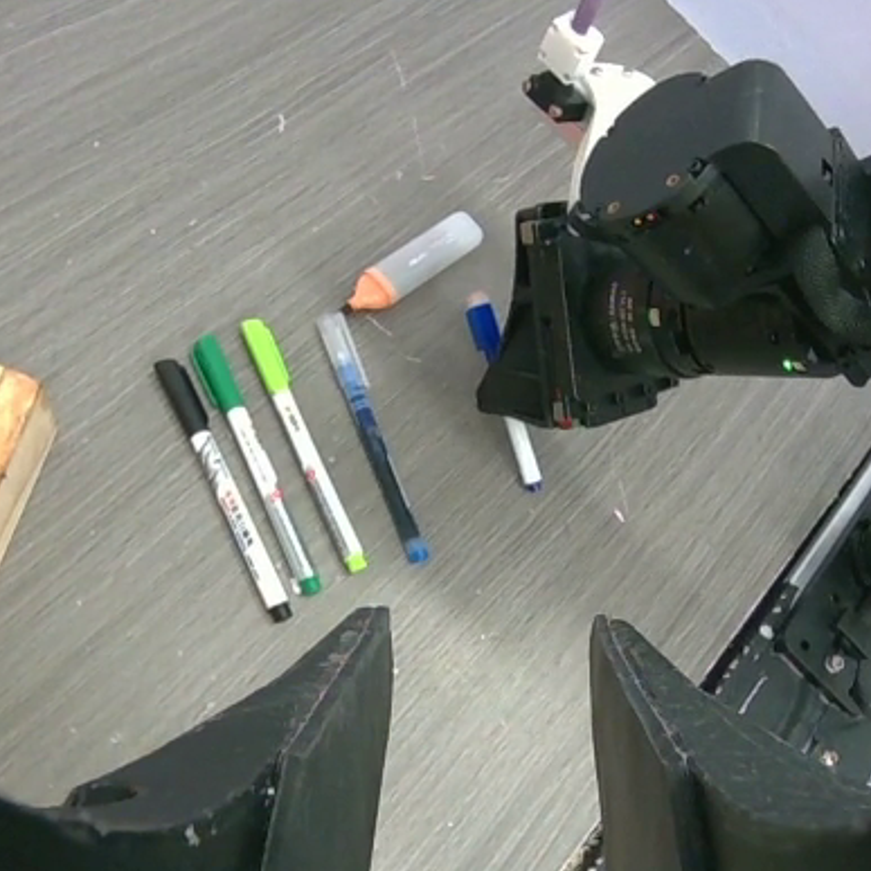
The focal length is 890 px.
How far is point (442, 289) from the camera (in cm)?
51.0
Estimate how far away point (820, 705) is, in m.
0.511
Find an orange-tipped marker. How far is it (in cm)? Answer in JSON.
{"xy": [433, 253], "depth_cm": 50.0}
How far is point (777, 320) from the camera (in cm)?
31.6
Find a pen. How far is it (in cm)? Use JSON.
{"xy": [172, 376], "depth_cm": 42.9}
